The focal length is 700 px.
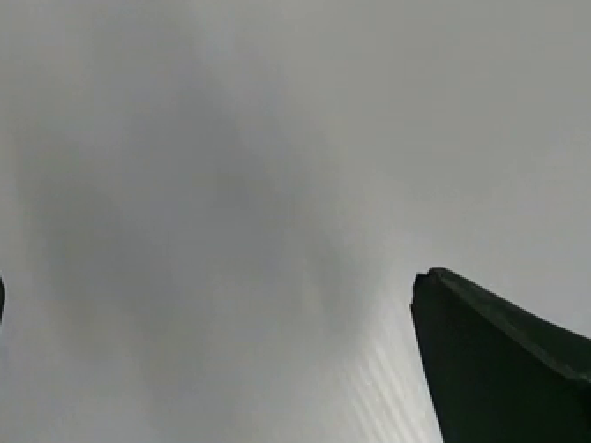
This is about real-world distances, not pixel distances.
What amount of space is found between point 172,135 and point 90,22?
0.260 ft

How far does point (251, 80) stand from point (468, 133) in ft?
0.377

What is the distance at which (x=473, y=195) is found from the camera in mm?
361

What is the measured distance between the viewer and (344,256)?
0.359 meters

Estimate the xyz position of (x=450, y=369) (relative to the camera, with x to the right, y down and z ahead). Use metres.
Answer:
(0.028, 0.027, 0.133)

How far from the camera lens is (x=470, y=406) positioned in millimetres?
124

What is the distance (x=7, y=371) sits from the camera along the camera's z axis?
1.165 ft

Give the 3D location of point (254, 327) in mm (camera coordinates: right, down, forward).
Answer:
(-21, 54, 357)

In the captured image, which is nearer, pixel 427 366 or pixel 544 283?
pixel 427 366

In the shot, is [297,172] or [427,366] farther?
[297,172]

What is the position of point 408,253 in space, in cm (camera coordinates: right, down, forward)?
(5.6, 1.6, 35.9)

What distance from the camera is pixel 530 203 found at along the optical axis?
1.185 feet

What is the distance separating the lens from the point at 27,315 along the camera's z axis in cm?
35.7

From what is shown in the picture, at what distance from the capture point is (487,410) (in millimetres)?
116

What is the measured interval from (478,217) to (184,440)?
186 millimetres

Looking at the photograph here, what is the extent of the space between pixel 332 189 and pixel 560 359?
0.266m

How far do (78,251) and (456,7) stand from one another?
9.30 inches

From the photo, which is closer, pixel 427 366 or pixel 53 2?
pixel 427 366

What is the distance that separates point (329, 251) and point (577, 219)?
0.124 m

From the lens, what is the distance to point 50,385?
0.355m

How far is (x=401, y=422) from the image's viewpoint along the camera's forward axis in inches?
13.95
